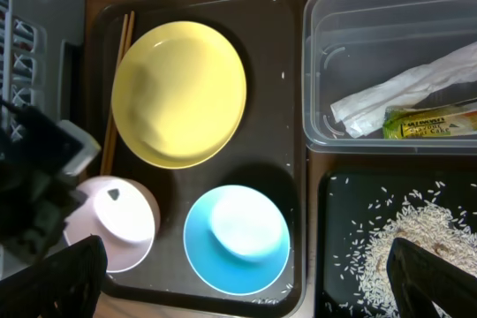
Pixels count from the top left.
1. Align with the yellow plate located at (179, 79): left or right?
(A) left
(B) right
(A) left
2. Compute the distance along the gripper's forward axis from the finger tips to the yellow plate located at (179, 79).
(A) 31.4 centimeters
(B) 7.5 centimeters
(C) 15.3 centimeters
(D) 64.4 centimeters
(A) 31.4 centimeters
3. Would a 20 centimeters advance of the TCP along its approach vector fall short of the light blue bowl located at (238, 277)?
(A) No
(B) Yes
(A) No
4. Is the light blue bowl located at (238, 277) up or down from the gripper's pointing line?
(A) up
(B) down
(B) down
